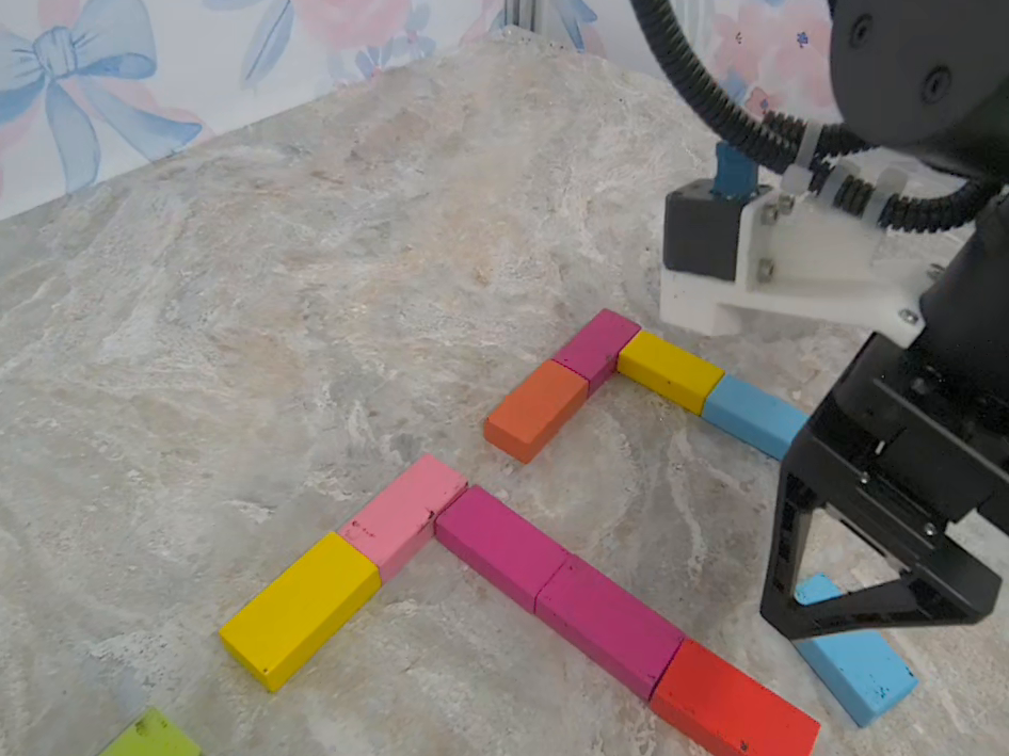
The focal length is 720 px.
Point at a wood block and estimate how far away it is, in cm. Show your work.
Location: (748, 726)
Endpoints: (714, 754), (761, 685)
Span in the image = √((761 - 714)² + (754 - 685)²) = 83 px
Real span ≈ 3.2 cm
Distance from the camera = focal length · real span / span in the image = 720 · 3.2 / 83 = 27.8 cm
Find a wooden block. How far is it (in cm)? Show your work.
Location: (300, 611)
Endpoints: (275, 580), (330, 636)
Span in the image = √((330 - 275)² + (636 - 580)²) = 78 px
Real span ≈ 3.4 cm
Distance from the camera = focal length · real span / span in the image = 720 · 3.4 / 78 = 31.4 cm
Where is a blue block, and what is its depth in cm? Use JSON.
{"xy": [854, 660], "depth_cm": 30.2}
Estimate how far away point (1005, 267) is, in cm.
19.2
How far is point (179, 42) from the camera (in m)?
0.563
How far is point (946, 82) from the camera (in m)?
0.131
